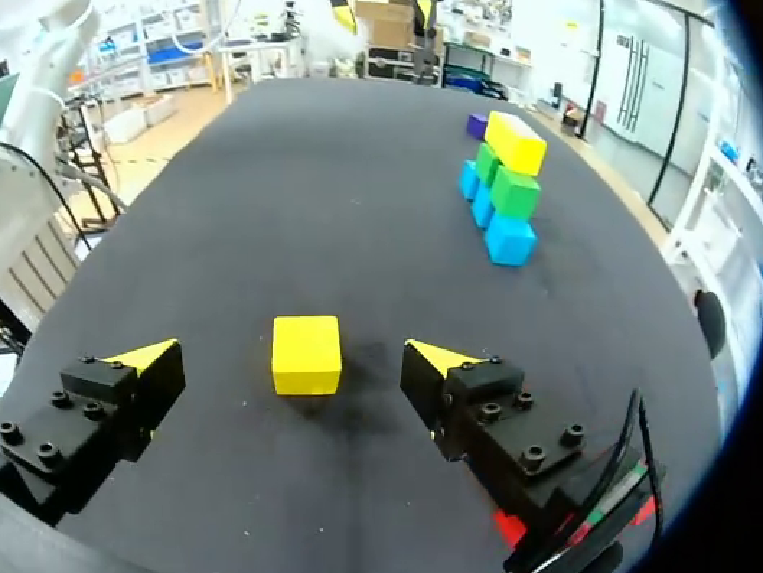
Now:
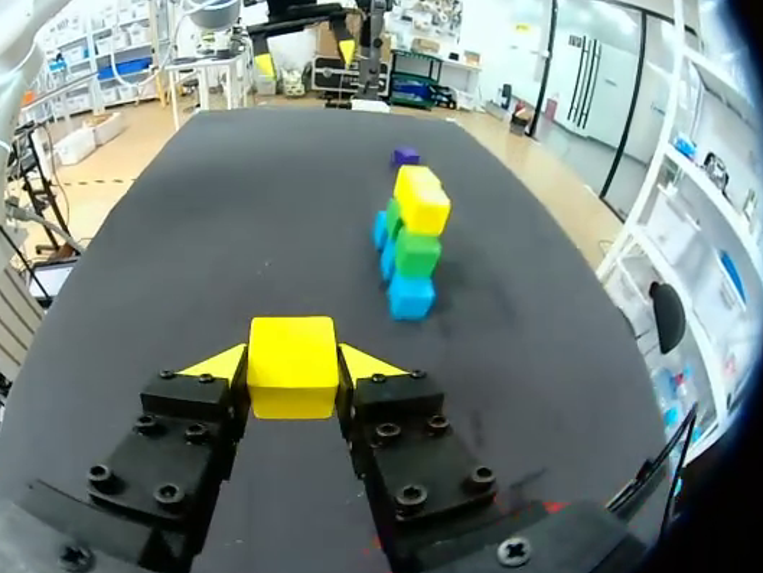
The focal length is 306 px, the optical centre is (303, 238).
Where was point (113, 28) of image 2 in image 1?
[162, 13]
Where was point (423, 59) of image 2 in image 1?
[475, 53]
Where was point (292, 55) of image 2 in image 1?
[344, 45]
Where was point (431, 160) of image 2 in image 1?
hidden
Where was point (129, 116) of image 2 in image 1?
[180, 99]
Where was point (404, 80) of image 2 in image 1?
[457, 73]
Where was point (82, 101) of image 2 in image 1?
[132, 84]
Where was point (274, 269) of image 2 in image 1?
[363, 207]
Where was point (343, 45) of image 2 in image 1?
[422, 2]
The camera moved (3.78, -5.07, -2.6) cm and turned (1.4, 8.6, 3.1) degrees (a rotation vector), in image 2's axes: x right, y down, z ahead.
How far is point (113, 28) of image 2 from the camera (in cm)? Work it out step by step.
Match in image 1: (162, 13)
Lens distortion: too large to triangulate
Estimated depth ≈ 287.5 cm
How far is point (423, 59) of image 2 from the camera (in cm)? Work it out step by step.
Match in image 1: (475, 53)
Lens distortion: too large to triangulate
Estimated depth ≈ 349.0 cm
